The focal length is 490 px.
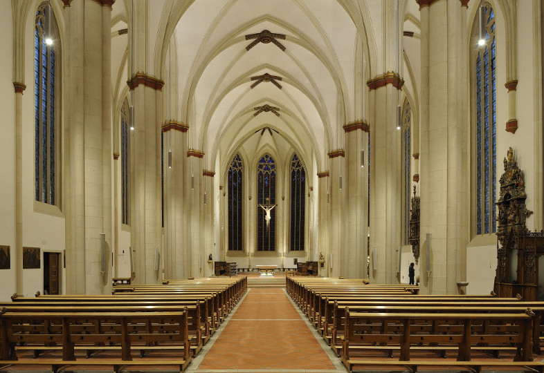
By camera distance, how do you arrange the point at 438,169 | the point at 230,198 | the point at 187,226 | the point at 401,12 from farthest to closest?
the point at 230,198
the point at 187,226
the point at 401,12
the point at 438,169

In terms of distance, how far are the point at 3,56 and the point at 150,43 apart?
4.57m

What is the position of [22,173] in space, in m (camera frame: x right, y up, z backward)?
(-7.98, 0.43, -15.73)

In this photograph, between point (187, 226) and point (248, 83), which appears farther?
point (248, 83)

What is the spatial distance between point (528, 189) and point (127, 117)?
20703 mm

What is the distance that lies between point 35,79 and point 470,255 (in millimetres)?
16888

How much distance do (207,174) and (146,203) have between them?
18.2 meters

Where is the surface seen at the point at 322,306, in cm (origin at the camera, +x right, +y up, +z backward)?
(106, -251, -1027)

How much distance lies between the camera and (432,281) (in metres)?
10.7

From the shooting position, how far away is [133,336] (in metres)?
6.00

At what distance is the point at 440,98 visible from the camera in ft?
35.8

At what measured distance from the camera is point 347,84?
2302 centimetres

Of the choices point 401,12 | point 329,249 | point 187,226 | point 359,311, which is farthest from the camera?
point 329,249

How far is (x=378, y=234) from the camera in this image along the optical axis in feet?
53.8

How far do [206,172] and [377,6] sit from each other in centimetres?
1991

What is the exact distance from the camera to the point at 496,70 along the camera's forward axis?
54.6 ft

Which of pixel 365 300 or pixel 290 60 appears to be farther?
pixel 290 60

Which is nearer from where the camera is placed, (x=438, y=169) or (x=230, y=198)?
(x=438, y=169)

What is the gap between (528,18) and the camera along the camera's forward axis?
46.4 feet

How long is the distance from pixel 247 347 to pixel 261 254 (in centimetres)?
3835

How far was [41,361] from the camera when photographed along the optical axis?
5809mm

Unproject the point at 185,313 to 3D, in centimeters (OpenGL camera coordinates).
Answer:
(-108, -160, -619)

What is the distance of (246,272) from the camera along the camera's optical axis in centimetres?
4375
